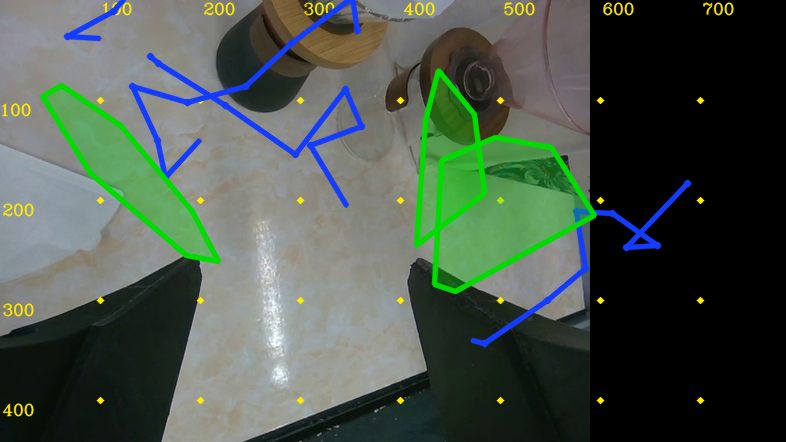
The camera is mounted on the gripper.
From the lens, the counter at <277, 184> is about 38 centimetres away.
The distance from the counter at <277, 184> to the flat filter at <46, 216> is 21 centimetres.
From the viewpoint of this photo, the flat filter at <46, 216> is 29 centimetres away.
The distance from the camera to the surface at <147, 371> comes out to 10 centimetres.
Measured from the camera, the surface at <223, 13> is 36 centimetres away.
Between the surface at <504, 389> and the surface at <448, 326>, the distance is 3 centimetres.
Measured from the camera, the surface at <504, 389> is 8 centimetres away.
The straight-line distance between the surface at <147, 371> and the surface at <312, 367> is 32 centimetres.
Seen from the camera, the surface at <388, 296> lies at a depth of 44 centimetres.
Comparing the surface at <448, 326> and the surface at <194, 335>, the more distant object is the surface at <194, 335>.
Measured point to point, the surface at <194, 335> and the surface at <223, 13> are 32 centimetres apart.
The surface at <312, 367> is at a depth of 39 centimetres.
